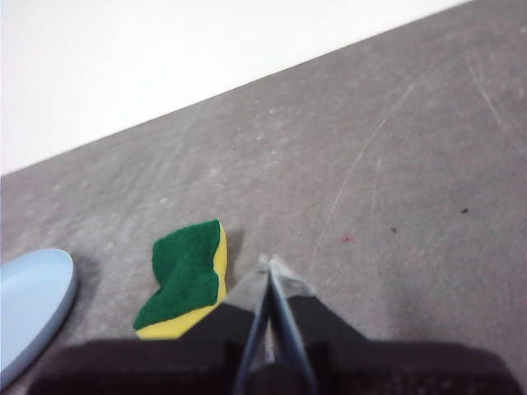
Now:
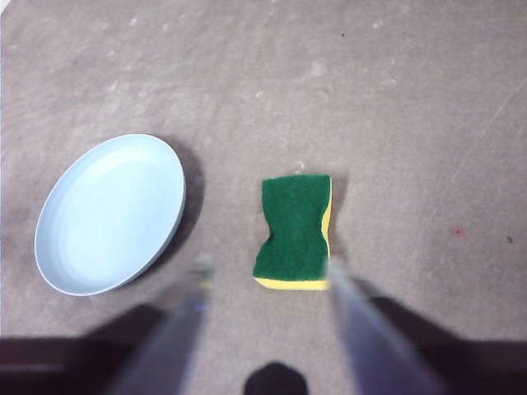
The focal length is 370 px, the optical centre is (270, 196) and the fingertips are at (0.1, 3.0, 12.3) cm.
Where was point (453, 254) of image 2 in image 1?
[346, 257]
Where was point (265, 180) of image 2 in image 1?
[156, 243]
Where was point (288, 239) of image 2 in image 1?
[175, 280]
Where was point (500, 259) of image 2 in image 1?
[390, 247]
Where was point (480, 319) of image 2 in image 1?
[386, 302]
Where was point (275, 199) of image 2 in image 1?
[164, 252]
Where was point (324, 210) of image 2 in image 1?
[214, 249]
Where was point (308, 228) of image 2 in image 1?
[197, 265]
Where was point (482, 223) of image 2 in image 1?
[366, 226]
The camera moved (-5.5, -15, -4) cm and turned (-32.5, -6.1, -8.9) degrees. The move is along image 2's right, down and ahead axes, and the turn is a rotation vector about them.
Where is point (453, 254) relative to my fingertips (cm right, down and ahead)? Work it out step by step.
Same point in image 1: (346, 257)
Lens distortion: small
With the camera's turn undone = (346, 257) rotated by (32.5, 6.1, 8.9) degrees = (402, 53)
Disparity in y = 53 − 254 = -201 px
Pixels from centre = 53 − 196 = -143 px
Depth = (focal length × move down − pixels from centre × move ahead) ÷ disparity = (370 × (-15) − (-143) × (-4)) ÷ (-201) = (-5550 − 572) ÷ (-201) = -6122 ÷ (-201) = 30.5 cm
Right of the camera = (x − centre x) × depth ÷ focal length = (453 − 270) × 30.5 ÷ 370 = 15.1 cm
Down from the camera = (y − centre y) × depth ÷ focal length = (254 − 196) × 30.5 ÷ 370 = 4.8 cm
Offset = (right, down, depth) − fingertips = (15.1, 4.8, 30.5) − (0.1, 3.0, 12.3) = (15.0, 1.8, 18.2) cm
Would closing now pinch that exact spot? no
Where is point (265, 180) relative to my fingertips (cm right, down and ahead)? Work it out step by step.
Same point in image 1: (156, 243)
Lens distortion: small
With the camera's turn undone = (156, 243) rotated by (32.5, 6.1, 8.9) degrees = (200, 6)
Disparity in y = 6 − 180 = -174 px
Pixels from centre = 6 − 196 = -190 px
Depth = (focal length × move down − pixels from centre × move ahead) ÷ disparity = (370 × (-15) − (-190) × (-4)) ÷ (-174) = (-5550 − 760) ÷ (-174) = -6310 ÷ (-174) = 36.3 cm
Right of the camera = (x − centre x) × depth ÷ focal length = (265 − 270) × 36.3 ÷ 370 = -0.5 cm
Down from the camera = (y − centre y) × depth ÷ focal length = (180 − 196) × 36.3 ÷ 370 = -1.6 cm
Offset = (right, down, depth) − fingertips = (-0.5, -1.6, 36.3) − (0.1, 3.0, 12.3) = (-0.6, -4.6, 24.0) cm
Would closing now pinch that exact spot? no
